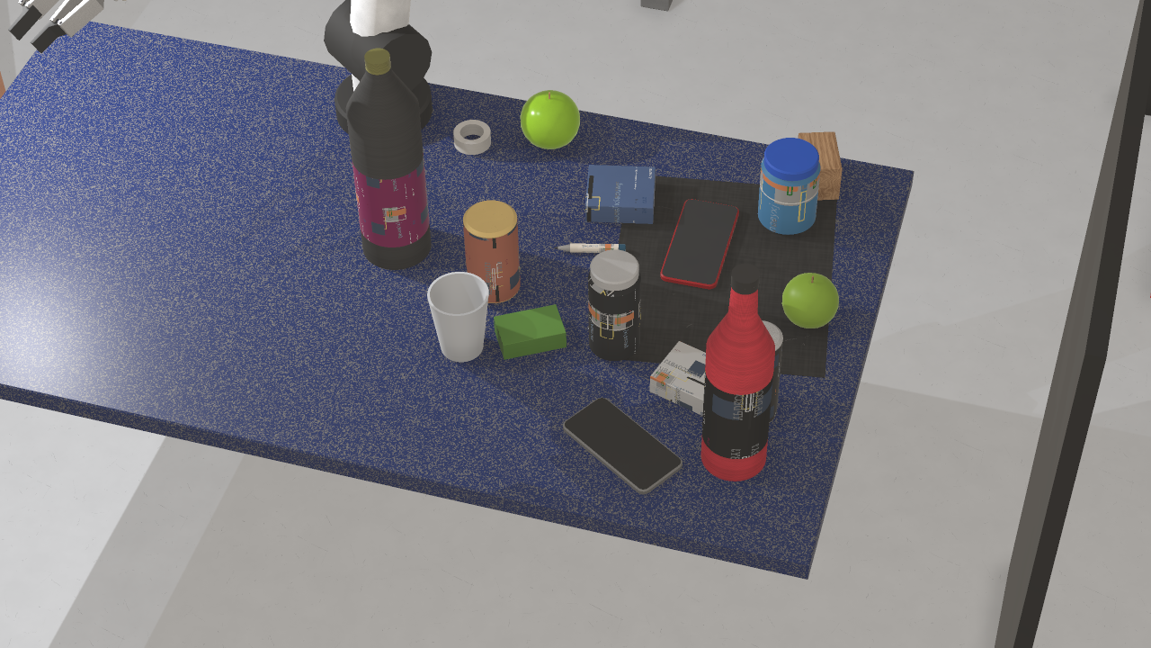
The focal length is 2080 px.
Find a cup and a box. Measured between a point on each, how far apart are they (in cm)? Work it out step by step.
Cup: at (459, 314), depth ~ 245.1 cm
Box: at (620, 194), depth ~ 268.2 cm
Gap in the image plane ~ 24.9 cm
Depth gap = 268.2 - 245.1 = 23.1 cm
Distance = sqrt(gap in the image plane**2 + depth gap**2) = sqrt(24.9**2 + 23.1**2) = 34.0 cm
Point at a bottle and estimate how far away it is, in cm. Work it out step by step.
Location: (388, 166)
Edge pixels: (352, 162), (423, 155)
Apparent span = sqrt((423 - 352)**2 + (162 - 155)**2) = 71 px
Real span ~ 8.6 cm
Depth = focal length * real span / apparent span = 2080 * 8.6 / 71 = 251.9 cm
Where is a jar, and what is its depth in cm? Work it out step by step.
Location: (789, 186)
Edge pixels: (784, 234), (793, 137)
Apparent span = sqrt((793 - 784)**2 + (234 - 137)**2) = 97 px
Real span ~ 12.4 cm
Depth = focal length * real span / apparent span = 2080 * 12.4 / 97 = 265.9 cm
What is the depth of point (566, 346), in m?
2.54
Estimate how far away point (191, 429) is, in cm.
246.2
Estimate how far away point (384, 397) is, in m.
2.49
